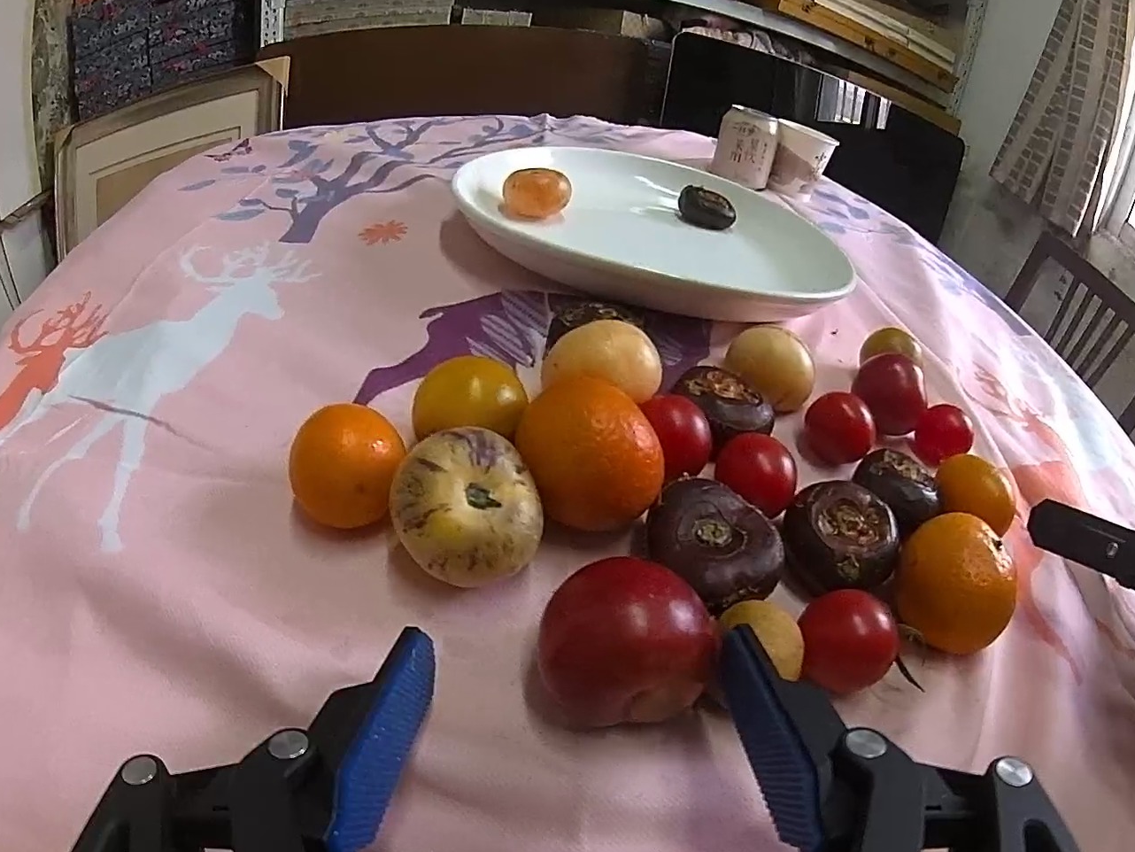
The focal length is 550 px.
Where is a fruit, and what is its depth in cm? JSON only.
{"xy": [463, 499], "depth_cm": 12.9}
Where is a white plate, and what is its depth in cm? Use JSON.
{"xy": [621, 240], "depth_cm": 31.4}
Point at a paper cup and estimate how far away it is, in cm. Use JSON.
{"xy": [803, 152], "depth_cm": 46.8}
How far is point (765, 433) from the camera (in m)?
0.18
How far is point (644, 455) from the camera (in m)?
0.15
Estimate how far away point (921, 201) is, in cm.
120.2
